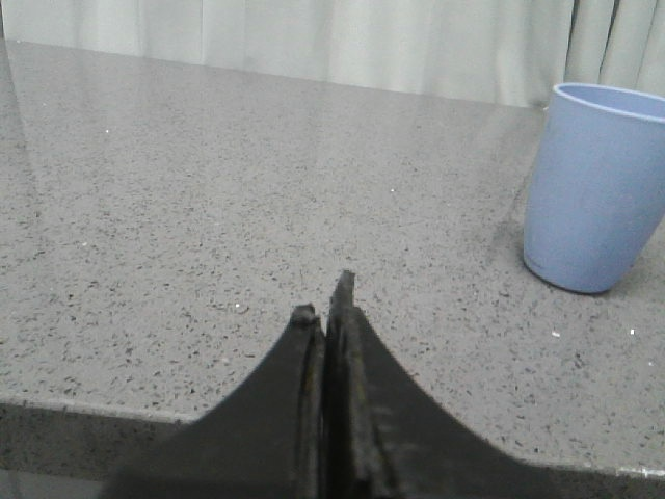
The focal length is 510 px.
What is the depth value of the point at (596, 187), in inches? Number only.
10.3
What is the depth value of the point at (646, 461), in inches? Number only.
7.6
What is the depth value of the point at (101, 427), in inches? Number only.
7.3
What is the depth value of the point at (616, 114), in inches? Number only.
9.6
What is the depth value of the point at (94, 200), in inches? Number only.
13.0
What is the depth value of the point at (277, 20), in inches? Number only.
28.5
